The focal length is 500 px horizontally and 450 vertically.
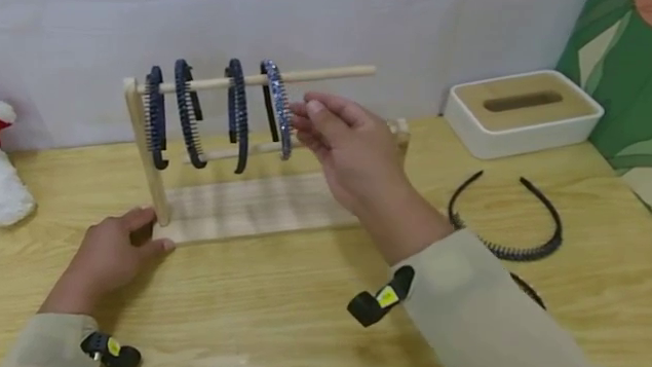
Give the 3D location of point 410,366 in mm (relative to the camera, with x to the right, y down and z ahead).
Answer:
(85, 210, 565)

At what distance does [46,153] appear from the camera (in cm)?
74.0

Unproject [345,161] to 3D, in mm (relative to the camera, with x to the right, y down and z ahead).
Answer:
(17, -24, 489)

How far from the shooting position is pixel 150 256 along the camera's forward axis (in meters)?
0.591

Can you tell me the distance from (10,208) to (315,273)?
41.0cm

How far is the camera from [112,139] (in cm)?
72.7

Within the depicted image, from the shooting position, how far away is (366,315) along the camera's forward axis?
1.580 feet

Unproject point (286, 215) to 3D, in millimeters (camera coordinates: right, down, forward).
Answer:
(-54, 47, 675)

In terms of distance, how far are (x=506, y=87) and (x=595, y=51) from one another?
0.122 meters

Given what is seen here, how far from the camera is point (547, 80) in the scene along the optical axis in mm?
796

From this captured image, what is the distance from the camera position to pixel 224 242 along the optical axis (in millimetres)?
641

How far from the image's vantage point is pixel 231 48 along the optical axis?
0.650 m

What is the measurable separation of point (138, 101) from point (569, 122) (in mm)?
600

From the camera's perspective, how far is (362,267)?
64.5 centimetres

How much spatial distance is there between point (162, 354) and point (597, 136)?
2.186 feet

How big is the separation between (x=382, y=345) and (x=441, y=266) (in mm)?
178

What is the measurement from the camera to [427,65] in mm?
761
